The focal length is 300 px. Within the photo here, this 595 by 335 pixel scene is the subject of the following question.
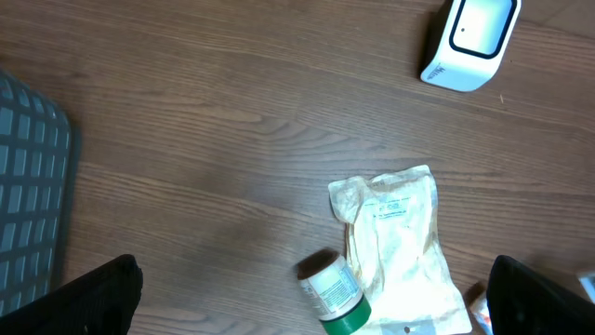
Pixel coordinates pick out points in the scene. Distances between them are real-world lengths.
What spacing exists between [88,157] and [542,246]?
67.6 centimetres

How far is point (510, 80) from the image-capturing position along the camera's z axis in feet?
1.566

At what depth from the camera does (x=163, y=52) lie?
1.427 ft

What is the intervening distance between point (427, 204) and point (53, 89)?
54.4 cm

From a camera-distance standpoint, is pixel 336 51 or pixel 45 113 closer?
pixel 45 113

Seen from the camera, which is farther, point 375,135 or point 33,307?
point 375,135

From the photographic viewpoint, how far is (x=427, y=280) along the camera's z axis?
1.337 ft

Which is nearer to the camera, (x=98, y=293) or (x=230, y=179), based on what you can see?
(x=98, y=293)

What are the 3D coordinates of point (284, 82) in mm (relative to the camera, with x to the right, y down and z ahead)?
(-21, -127, 446)

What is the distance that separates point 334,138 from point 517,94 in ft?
1.007

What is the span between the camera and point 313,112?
44.5cm

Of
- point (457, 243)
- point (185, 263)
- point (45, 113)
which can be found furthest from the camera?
point (457, 243)

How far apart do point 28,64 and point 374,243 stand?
21.26 inches

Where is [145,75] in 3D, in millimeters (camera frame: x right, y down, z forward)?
(-220, -133, 430)

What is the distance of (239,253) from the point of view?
0.418 metres

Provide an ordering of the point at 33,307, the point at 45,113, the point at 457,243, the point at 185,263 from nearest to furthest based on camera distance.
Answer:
1. the point at 33,307
2. the point at 45,113
3. the point at 185,263
4. the point at 457,243

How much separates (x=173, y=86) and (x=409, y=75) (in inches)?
13.88

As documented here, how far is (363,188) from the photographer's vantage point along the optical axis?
1.406 feet

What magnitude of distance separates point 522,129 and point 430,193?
0.198 metres

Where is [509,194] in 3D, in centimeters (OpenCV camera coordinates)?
(32.2, 3.9, 45.9)

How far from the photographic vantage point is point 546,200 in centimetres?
46.3

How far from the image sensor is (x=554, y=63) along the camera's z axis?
1.597 feet

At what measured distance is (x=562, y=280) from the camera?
45.3cm
